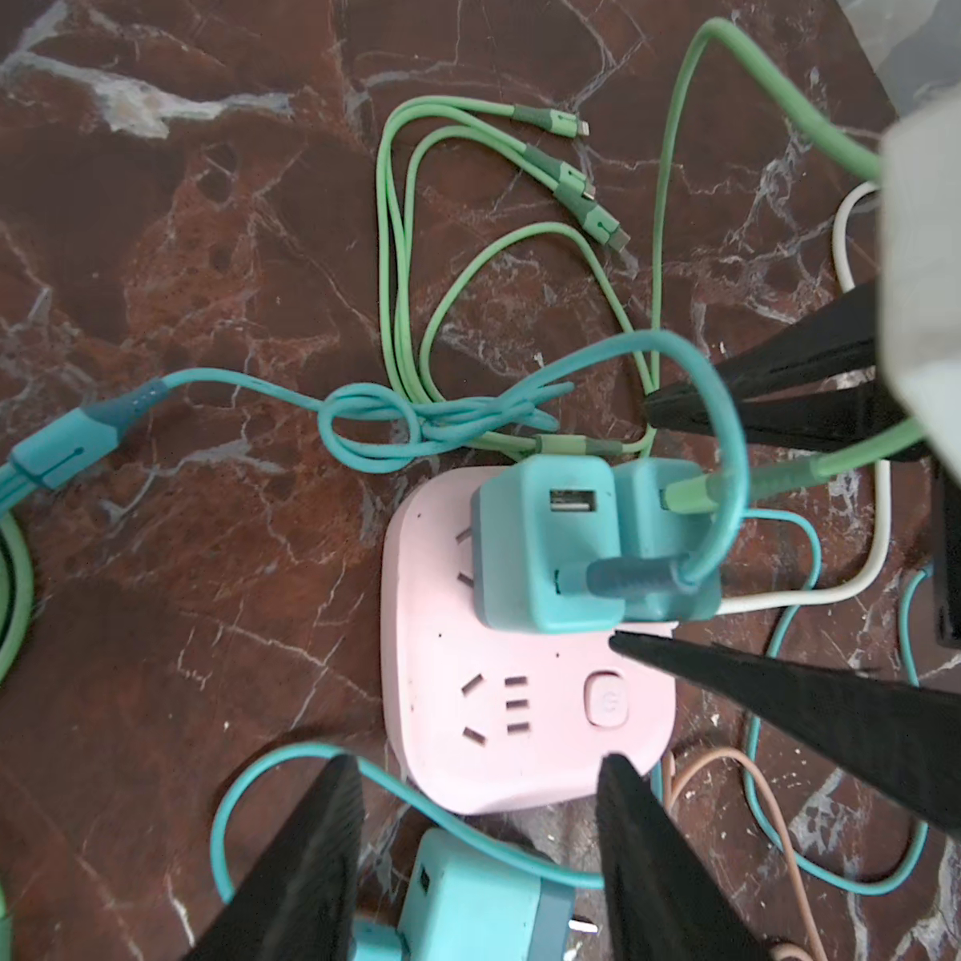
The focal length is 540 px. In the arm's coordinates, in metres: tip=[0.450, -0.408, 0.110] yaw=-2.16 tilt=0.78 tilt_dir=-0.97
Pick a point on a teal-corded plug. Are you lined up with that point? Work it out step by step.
Teal-corded plug: pixel (544, 508)
Where the gripper would land, going straight down: (397, 728)
Offset right in the picture ≈ 0.024 m
Offset up in the picture ≈ 0.051 m
Picture right, in the arm's axes = (cos(yaw), sin(yaw)) = (cos(-2.16), sin(-2.16)) = (-0.556, -0.831)
Picture up, in the arm's axes = (-sin(yaw), cos(yaw)) = (0.831, -0.556)
Move = offset right × picture right + offset up × picture up = 0.024 × (-0.556, -0.831) + 0.051 × (0.831, -0.556) = (0.029, -0.048) m
Target = tip + move = (0.450, -0.408) + (0.029, -0.048) = (0.479, -0.456) m
Length of the move = √(0.029² + (-0.048)²) = 0.056 m
Lined up (within 0.02 m)? 0.056 ≥ 0.02, so no
